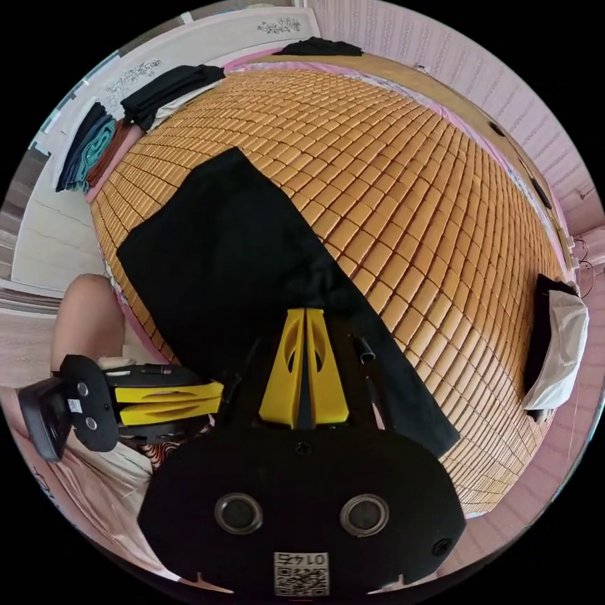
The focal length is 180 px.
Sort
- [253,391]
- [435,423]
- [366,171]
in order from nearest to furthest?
[253,391] → [435,423] → [366,171]

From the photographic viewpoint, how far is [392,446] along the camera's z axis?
0.042m

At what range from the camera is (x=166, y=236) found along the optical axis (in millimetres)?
193

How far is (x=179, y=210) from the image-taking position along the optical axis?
0.195 metres

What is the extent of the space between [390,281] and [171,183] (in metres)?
0.372

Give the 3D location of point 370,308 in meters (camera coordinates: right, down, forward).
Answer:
(0.068, 0.000, 0.169)

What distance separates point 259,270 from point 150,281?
0.541 feet

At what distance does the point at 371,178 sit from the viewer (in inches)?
7.52

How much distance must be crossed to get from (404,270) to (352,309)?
76mm

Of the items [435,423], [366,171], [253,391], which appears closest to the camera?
[253,391]

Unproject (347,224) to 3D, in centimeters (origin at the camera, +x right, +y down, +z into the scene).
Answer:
(5.0, -9.4, 18.4)

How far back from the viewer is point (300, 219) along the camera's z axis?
0.604 feet

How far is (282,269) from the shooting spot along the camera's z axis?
0.584 ft

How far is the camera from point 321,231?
0.184 m

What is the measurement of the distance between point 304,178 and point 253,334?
20.4cm

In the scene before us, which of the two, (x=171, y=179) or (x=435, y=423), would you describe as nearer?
(x=435, y=423)

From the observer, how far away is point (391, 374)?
16.1 cm

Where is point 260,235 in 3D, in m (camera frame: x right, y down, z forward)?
(-0.047, -0.081, 0.184)

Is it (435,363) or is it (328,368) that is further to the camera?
(435,363)

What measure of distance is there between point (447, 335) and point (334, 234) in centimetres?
17.5

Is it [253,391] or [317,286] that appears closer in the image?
[253,391]

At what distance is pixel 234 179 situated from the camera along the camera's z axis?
0.637ft
